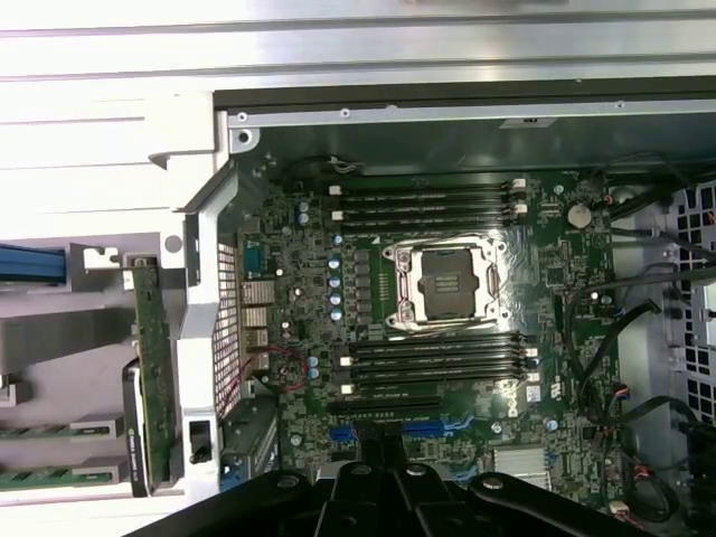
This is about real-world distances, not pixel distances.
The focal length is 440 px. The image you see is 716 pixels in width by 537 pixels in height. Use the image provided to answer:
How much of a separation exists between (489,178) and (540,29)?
15.4 centimetres

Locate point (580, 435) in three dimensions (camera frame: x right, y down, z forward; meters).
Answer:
(0.184, 0.134, 0.359)

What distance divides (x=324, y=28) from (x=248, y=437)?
33.8 centimetres

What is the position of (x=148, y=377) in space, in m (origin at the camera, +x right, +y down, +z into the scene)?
(-0.142, 0.071, 0.297)

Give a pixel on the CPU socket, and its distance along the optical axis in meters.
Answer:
(445, 286), 0.357 meters

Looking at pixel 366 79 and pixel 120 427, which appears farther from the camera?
pixel 366 79

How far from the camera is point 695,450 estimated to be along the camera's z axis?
34.2 cm

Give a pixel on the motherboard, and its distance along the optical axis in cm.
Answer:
(537, 336), 36.0 cm

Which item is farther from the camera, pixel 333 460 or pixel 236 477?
pixel 333 460

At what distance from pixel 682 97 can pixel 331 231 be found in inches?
9.07

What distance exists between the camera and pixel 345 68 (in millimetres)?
382

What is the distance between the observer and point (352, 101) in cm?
21.2

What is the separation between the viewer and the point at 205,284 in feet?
0.73

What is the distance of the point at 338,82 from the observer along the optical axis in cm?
38.2

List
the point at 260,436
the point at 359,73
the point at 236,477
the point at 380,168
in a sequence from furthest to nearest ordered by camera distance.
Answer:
the point at 359,73
the point at 380,168
the point at 260,436
the point at 236,477

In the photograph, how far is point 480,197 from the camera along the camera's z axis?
360 mm

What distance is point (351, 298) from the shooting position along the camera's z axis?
1.168 feet

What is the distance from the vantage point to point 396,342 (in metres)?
0.35

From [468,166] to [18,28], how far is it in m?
0.40
